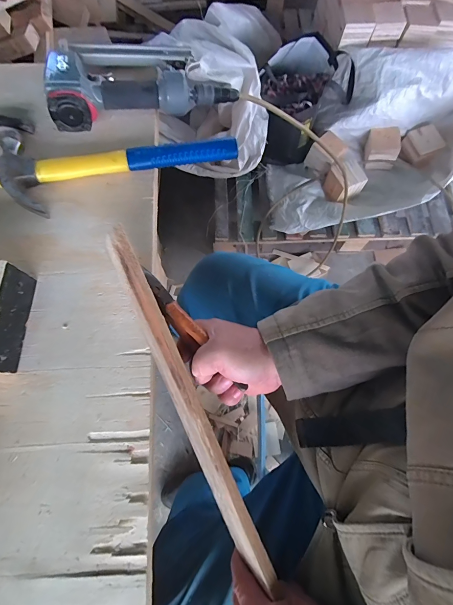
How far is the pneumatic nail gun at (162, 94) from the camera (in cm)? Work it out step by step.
Opposite edges: (52, 121), (238, 91)
Actual span ≈ 28.7 cm
Apparent span = √((238 − 52)² + (121 − 91)²) = 188 px
Focal length ≈ 300 px
Depth = focal length × actual span / apparent span = 300 × 28.7 / 188 = 45.8 cm
